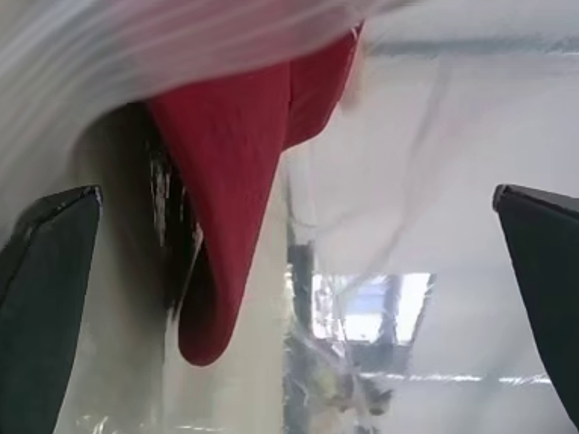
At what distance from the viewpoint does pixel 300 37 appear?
162 mm

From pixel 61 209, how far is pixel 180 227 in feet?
0.27

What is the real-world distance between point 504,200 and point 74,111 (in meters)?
0.08

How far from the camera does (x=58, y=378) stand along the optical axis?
0.09 meters

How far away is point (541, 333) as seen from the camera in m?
0.09

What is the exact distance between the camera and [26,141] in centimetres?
11.0

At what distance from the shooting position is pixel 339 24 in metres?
0.17

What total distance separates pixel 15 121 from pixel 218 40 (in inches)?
1.96

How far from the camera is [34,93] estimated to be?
10.9 centimetres

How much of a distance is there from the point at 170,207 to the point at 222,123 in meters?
0.05

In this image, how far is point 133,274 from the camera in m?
0.15

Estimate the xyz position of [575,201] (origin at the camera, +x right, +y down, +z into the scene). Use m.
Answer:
(0.044, -0.002, 0.095)

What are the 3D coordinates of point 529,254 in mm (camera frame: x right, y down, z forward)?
(38, 6, 98)

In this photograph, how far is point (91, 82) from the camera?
11.4 cm

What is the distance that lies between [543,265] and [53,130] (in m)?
0.09

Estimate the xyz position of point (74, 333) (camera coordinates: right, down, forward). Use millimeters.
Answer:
(-38, 20, 103)

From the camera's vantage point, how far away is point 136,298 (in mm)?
158

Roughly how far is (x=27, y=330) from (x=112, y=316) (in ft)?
0.24
